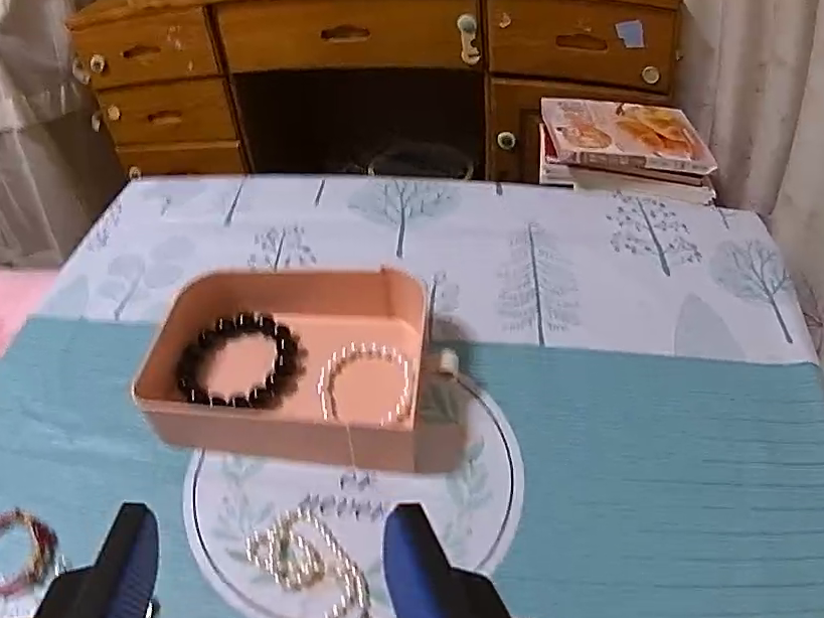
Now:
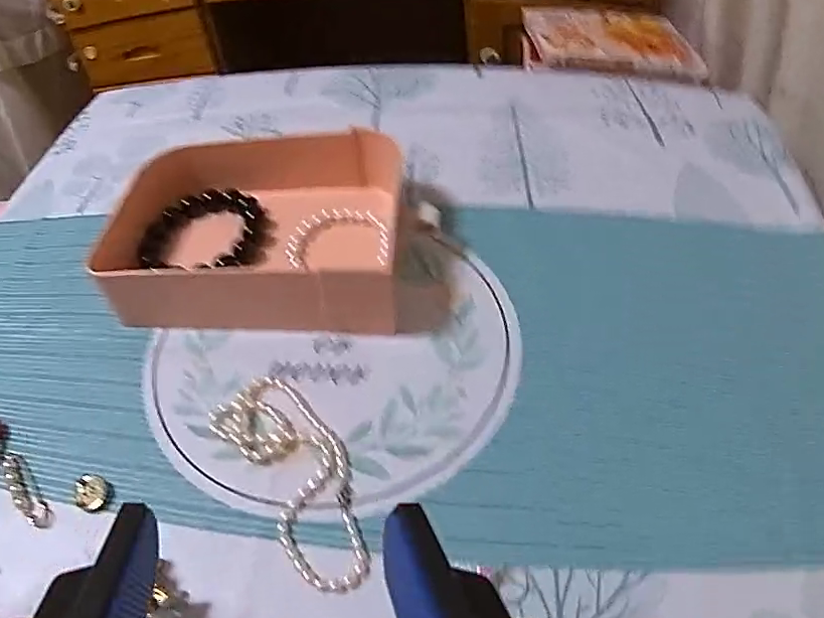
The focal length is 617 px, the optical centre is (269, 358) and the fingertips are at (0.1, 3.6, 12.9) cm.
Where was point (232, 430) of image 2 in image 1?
[266, 558]
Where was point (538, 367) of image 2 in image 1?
[539, 508]
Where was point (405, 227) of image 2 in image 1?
[427, 371]
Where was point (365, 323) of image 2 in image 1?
[387, 460]
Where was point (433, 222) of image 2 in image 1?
[452, 369]
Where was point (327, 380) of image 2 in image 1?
[351, 515]
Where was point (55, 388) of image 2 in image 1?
[100, 500]
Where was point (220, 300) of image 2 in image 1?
[257, 437]
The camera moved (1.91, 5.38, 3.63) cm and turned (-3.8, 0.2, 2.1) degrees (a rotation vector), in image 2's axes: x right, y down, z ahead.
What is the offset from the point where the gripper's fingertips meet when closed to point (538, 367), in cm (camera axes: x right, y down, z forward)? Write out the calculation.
In image 1: (539, 508)
Lens distortion: too large to triangulate
Depth by eye ~ 28.9 cm
Right of the camera ~ 13.5 cm
Down from the camera ~ 0.5 cm
From the fingertips = (right, down, depth) - fingertips = (13.5, 0.5, 28.9) - (0.1, 3.6, 12.9) = (13.4, -3.1, 16.0) cm
Would closing now pinch that exact spot? no
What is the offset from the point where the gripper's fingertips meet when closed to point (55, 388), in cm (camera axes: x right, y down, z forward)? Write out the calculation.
In image 1: (100, 500)
Lens distortion: too large to triangulate
Depth by eye ~ 35.5 cm
Right of the camera ~ -12.9 cm
Down from the camera ~ 1.8 cm
From the fingertips = (right, down, depth) - fingertips = (-12.9, 1.8, 35.5) - (0.1, 3.6, 12.9) = (-13.0, -1.8, 22.6) cm
Would closing now pinch that exact spot? no
